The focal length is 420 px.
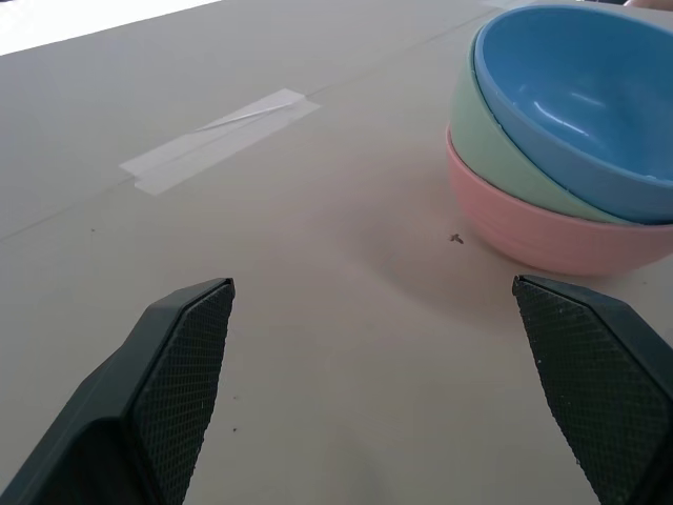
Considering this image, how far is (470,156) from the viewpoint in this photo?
0.669 ft

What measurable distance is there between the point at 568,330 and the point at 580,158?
0.364 feet

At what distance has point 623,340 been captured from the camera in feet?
0.217

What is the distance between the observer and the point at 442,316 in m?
0.215

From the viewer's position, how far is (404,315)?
0.216 metres

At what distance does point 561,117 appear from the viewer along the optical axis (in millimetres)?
258

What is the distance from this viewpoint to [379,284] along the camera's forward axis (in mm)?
231

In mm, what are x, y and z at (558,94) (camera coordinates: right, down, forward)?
(139, -101, 256)

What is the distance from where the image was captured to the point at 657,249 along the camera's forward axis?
18.4 cm

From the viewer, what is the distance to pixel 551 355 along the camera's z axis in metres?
0.086

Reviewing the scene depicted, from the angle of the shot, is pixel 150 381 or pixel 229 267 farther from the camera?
pixel 229 267

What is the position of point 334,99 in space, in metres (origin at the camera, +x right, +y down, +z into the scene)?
(-0.002, -0.151, 0.400)

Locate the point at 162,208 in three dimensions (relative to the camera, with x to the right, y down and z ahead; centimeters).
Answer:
(-12.0, -3.2, 28.4)

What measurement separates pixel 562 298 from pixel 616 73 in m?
0.236

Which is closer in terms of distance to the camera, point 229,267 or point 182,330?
point 182,330

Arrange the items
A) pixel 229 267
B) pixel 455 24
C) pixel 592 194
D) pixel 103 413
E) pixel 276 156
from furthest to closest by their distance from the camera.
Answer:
pixel 455 24 → pixel 276 156 → pixel 229 267 → pixel 592 194 → pixel 103 413

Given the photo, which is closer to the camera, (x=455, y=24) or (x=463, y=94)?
(x=463, y=94)

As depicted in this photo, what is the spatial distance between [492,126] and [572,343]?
0.434 ft

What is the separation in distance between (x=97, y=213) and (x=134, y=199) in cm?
2.6

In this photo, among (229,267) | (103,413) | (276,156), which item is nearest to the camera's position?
(103,413)

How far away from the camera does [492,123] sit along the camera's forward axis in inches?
7.25

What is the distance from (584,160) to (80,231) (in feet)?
0.945
